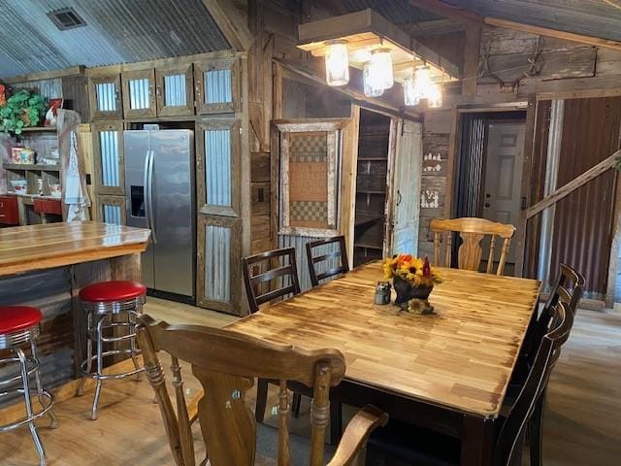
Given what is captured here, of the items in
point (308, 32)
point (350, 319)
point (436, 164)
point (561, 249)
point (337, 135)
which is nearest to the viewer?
point (350, 319)

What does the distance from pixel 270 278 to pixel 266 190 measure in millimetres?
2039

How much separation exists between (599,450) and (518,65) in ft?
13.4

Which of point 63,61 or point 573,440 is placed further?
point 63,61

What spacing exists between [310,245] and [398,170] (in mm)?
2523

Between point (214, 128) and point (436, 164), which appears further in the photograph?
point (436, 164)

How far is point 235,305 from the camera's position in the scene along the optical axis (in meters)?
4.27

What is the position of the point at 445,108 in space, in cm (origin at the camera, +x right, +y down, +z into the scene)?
(166, -153, 555)

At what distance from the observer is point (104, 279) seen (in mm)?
2949

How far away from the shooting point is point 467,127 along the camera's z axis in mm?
5840

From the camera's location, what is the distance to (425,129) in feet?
18.9

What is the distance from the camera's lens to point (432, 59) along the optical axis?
3.01 metres

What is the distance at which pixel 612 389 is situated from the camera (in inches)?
117

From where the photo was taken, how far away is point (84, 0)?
4.08 metres

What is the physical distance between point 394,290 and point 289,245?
2088 mm

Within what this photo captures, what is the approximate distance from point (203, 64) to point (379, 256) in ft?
10.6

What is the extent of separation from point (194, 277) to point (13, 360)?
220 cm

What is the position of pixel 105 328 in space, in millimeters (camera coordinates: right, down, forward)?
(-1359, 633, 3000)

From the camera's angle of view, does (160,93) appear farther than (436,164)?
No

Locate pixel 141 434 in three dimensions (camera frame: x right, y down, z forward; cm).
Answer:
(-89, 106, 238)

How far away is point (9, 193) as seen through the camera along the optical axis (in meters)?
5.91

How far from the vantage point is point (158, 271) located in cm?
475

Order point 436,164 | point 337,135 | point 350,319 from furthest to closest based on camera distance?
point 436,164, point 337,135, point 350,319
